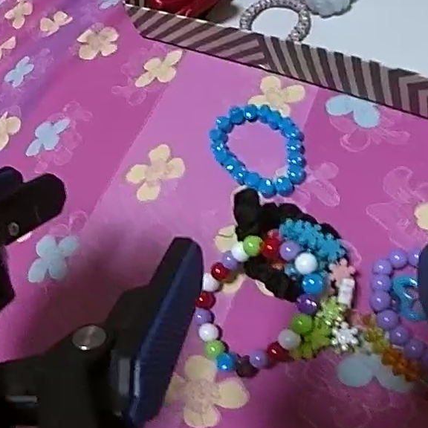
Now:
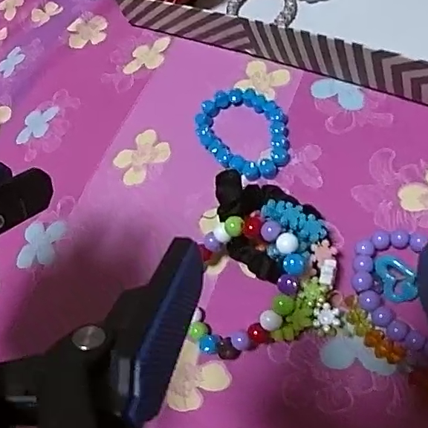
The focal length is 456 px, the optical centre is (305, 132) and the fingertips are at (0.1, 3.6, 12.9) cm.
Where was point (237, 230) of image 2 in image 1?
[255, 250]
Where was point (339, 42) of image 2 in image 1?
[355, 60]
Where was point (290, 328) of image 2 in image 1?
[308, 347]
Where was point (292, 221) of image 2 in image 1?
[310, 241]
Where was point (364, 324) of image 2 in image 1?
[382, 342]
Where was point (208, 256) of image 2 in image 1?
[225, 274]
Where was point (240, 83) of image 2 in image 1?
[254, 99]
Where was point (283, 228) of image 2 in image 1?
[301, 247]
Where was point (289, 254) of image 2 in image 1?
[308, 274]
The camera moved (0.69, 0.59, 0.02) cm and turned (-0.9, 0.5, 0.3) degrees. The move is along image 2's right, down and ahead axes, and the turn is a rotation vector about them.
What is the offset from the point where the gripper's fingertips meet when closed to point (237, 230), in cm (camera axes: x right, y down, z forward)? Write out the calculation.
Match in image 1: (255, 250)
Lens distortion: small
Corrected for the turn = (255, 250) rotated by (0.9, -0.5, -0.3) degrees = (252, 243)
Parallax in x = 252 - 237 = 15 px
Pixels from centre = 252 - 305 = -53 px
Depth = (focal length · move right - pixels from centre · move ahead) / parallax = (456 · 0.69 - (-53) · 0.02) / 15 = (314.64 - (-1.06)) / 15 = 315.7 / 15 = 21.0 cm
Right of the camera ≈ -3.2 cm
Down from the camera ≈ 4.7 cm
From the fingertips = (right, down, depth) - fingertips = (-3.2, 4.7, 21.0) - (0.1, 3.6, 12.9) = (-3.3, 1.1, 8.1) cm
Would closing now pinch that exact spot? no
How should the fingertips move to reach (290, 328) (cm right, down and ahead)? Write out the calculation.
Match in image 1: (308, 347)
Lens distortion: too large to triangulate
Estimated depth ≈ 18.5 cm
Right of the camera ≈ -0.7 cm
Down from the camera ≈ 8.5 cm
From the fingertips = (right, down, depth) - fingertips = (-0.7, 8.5, 18.5) - (0.1, 3.6, 12.9) = (-0.8, 4.9, 5.6) cm
Would closing now pinch that exact spot? no
